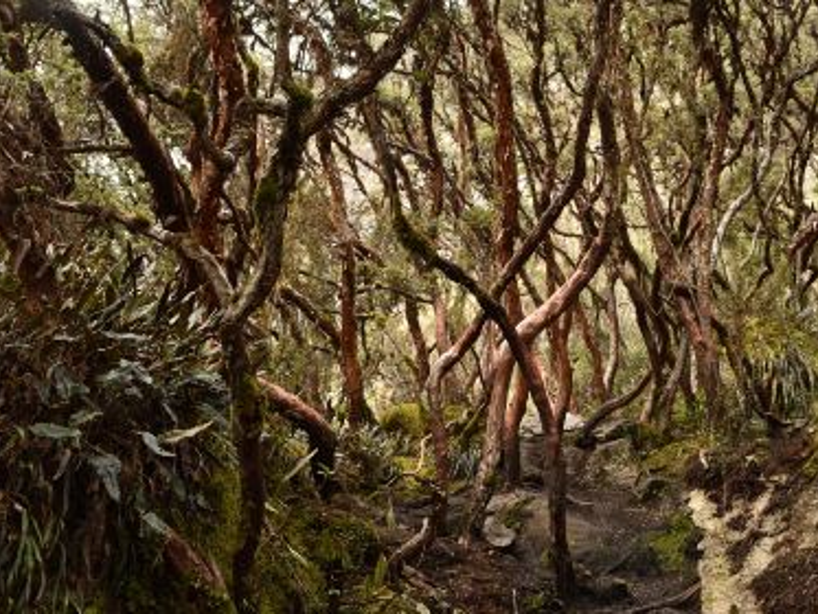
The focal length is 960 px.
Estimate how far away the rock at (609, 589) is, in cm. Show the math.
Endpoints: (593, 591), (630, 591)
Real size ≈ 26.3 cm
Size in the image = 630 - 593 = 37 px
Distance = focal length × real size / size in the image = 960 × 26.3 / 37 = 682.4 cm
